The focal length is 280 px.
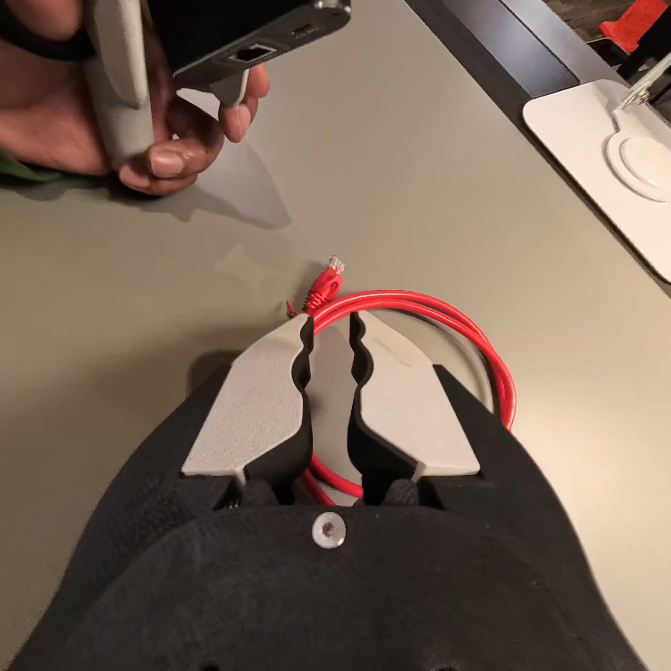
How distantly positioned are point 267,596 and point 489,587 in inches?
1.34

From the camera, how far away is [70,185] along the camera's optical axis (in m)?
0.19

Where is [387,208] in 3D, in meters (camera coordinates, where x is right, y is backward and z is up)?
(0.041, -0.220, 0.099)

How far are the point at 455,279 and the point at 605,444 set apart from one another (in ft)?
0.48

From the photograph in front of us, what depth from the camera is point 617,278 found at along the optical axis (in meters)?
0.23

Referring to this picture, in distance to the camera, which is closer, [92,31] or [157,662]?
[157,662]

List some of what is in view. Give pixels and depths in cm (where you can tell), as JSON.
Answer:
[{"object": "switch", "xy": [232, 33], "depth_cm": 8.7}, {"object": "coiled red ethernet cord", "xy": [454, 319]}, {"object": "grey table", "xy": [417, 181], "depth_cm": 23.3}]

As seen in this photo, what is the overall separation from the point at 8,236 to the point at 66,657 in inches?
9.22

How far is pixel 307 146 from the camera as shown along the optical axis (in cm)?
22.7

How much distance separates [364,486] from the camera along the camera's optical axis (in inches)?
6.07

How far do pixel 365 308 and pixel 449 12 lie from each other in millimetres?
387

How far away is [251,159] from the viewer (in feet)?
0.71

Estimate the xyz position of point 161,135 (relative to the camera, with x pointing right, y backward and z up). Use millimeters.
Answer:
(-104, -169, 121)

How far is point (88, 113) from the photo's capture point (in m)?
0.15

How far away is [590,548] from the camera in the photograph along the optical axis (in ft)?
0.54

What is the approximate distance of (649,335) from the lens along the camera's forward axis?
21.7 cm

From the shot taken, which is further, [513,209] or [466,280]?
[513,209]
